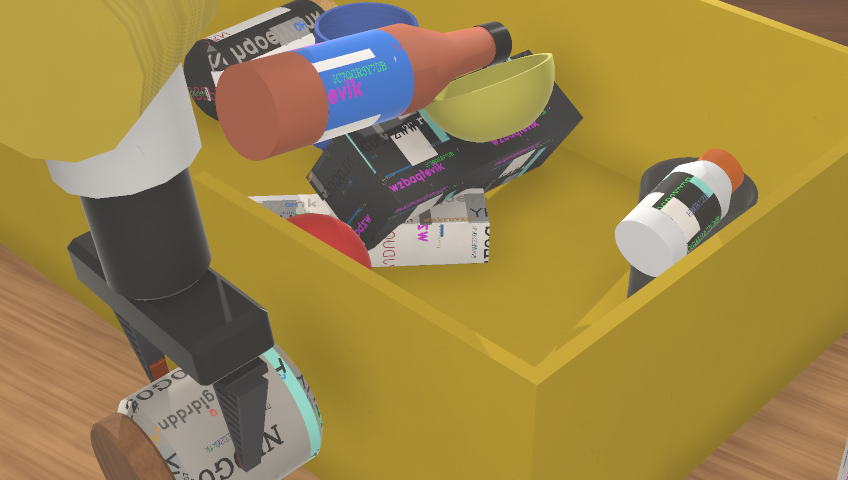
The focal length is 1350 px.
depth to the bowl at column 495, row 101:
89.2 centimeters.
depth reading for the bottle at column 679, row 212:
80.2 centimeters.
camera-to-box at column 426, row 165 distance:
93.1 centimeters.
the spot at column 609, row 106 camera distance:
104.9 centimeters.
